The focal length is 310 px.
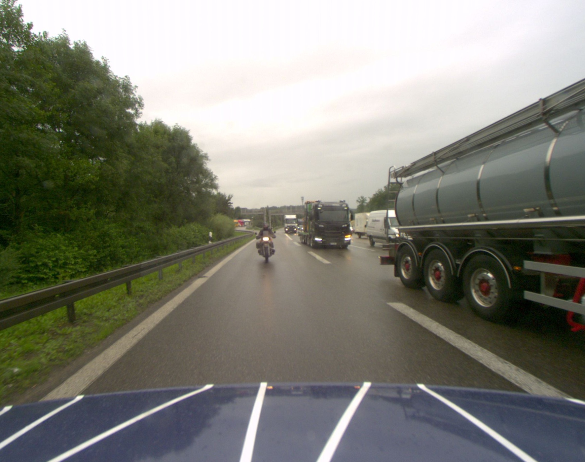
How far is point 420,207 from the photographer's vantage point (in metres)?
7.47

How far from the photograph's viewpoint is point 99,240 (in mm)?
13647

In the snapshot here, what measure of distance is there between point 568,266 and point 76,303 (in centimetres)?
815

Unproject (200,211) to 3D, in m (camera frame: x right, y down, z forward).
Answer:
(-11.69, -2.40, 37.12)

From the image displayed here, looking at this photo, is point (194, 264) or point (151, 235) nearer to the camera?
point (194, 264)

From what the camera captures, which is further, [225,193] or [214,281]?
[225,193]

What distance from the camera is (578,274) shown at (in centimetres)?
520

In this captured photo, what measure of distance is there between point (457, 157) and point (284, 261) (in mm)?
9142

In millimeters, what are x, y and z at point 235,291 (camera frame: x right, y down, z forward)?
(-1522, 1585, 7899)

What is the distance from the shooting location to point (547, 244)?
15.0ft

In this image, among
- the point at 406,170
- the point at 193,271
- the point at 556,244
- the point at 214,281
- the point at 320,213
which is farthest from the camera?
the point at 320,213

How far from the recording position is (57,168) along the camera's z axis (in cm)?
1105

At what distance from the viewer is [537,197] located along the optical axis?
442 cm

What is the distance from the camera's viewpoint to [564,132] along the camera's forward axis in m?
4.34

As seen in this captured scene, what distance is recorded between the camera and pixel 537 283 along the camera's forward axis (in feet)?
13.9

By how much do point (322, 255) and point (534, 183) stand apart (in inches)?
513

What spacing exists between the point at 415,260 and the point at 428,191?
1.56m

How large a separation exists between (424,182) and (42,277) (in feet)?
41.9

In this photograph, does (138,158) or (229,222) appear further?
(229,222)

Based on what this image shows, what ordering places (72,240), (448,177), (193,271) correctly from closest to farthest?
(448,177)
(193,271)
(72,240)

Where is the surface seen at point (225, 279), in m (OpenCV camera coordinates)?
(-2.23, 1.57, 9.68)

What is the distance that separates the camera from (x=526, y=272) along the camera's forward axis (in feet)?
16.3

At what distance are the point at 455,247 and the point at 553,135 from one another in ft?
10.6
